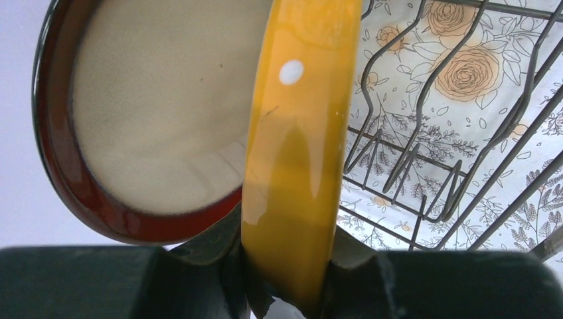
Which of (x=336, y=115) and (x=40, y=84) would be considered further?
(x=40, y=84)

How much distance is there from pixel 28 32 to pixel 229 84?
25.9 cm

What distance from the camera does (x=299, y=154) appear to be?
2.88 inches

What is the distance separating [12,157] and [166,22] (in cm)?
28.2

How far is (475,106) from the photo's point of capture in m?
0.201

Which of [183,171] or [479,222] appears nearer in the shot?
[183,171]

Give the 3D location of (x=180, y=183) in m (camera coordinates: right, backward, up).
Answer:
(-0.068, -0.187, -0.014)

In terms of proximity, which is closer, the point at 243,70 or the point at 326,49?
the point at 326,49

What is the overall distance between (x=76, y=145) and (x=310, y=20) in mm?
116

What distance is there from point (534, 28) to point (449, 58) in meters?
0.043

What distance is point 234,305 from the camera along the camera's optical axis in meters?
0.072

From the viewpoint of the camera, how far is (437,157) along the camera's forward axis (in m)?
0.242

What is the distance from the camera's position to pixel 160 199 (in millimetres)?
179

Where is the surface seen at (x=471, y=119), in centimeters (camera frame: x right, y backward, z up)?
(13.9, -20.8, 3.2)

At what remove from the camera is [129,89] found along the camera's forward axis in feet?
0.430

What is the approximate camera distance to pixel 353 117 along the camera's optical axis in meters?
0.266

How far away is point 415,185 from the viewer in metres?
0.272

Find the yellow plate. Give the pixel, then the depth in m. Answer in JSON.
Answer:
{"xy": [295, 153], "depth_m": 0.073}
